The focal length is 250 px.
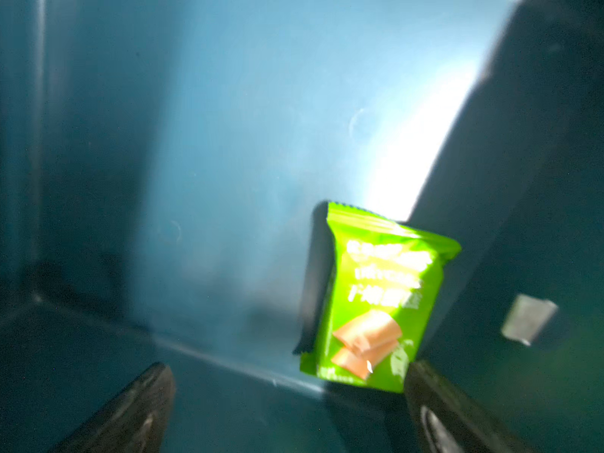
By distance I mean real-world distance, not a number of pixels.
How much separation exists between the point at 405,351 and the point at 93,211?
146mm

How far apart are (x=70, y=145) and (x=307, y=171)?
0.317 feet

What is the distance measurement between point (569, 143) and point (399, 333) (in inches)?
3.55

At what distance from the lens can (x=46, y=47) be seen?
0.09 metres

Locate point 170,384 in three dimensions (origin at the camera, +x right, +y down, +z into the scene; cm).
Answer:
(-4.8, 5.4, 8.8)

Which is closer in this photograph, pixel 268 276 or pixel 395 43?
pixel 395 43

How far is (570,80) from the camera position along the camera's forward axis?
0.09 m

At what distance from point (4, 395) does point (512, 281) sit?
0.620 feet

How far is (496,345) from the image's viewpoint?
0.314ft

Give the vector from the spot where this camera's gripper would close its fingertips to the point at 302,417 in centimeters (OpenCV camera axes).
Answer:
(0.5, 3.6, 2.8)

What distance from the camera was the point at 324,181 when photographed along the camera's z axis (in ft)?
0.34

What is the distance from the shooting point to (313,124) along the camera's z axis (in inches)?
3.85

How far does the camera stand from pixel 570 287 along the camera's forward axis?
8.2 cm

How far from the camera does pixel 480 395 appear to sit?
3.73 inches

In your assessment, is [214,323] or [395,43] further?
[214,323]

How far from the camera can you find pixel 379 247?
9.7cm

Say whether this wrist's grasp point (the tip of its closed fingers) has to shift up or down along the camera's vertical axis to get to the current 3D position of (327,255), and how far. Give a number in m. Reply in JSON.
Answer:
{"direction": "up", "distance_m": 0.040}

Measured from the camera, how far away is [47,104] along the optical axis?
0.09m

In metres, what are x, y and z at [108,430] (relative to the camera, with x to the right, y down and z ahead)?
(-0.048, 0.047, 0.059)

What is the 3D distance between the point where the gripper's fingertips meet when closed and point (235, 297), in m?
0.04

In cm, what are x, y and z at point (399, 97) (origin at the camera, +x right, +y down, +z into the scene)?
(3.5, -4.4, 9.5)

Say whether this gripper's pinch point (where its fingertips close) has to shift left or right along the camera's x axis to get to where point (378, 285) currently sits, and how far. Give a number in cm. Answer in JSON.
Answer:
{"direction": "right", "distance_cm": 3.5}

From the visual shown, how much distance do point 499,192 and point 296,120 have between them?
85mm

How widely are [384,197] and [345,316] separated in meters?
0.05

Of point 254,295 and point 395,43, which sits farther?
point 254,295
